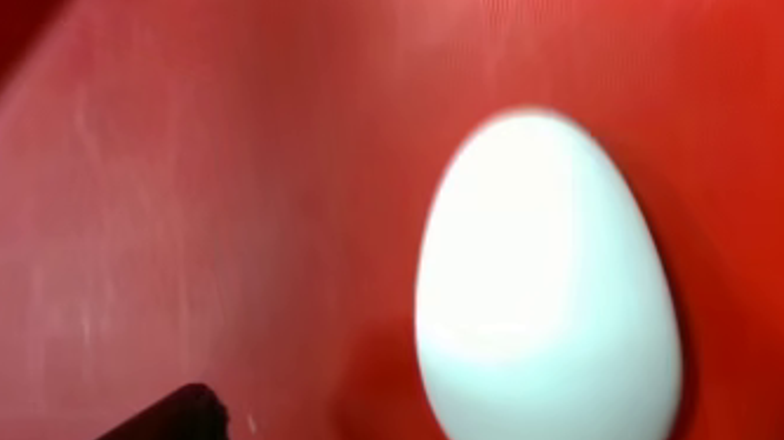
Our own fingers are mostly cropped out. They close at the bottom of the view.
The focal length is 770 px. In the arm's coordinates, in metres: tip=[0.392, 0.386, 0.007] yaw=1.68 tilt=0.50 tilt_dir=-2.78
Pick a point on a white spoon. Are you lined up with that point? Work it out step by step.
White spoon: pixel (549, 356)
Spot straight below the gripper: (510, 415)
Error right in the picture ≈ 0.005 m
Error up in the picture ≈ 0.009 m
Picture right, in the arm's axes = (cos(yaw), sin(yaw)) = (cos(1.68), sin(1.68)) = (-0.109, 0.994)
Picture up, in the arm's axes = (-sin(yaw), cos(yaw)) = (-0.994, -0.109)
Move = error right × picture right + error up × picture up = 0.005 × (-0.109, 0.994) + 0.009 × (-0.994, -0.109) = (-0.009, 0.004) m
New position = tip + move = (0.392, 0.386) + (-0.009, 0.004) = (0.383, 0.390) m
Length of the move = √((-0.009)² + 0.004²) = 0.010 m
Lined up (within 0.02 m)? 0.010 < 0.02, so yes
